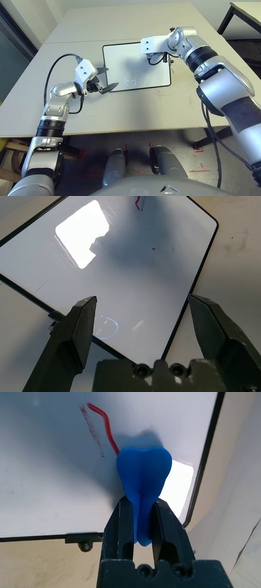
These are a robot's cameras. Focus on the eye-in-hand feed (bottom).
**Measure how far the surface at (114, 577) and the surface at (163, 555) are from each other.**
3.6 centimeters

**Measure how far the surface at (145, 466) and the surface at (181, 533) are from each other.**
4.5 centimeters

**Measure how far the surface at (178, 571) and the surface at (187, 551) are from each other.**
1.3 centimeters

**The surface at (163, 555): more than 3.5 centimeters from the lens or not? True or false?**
true

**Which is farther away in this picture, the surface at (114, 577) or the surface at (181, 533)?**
the surface at (181, 533)

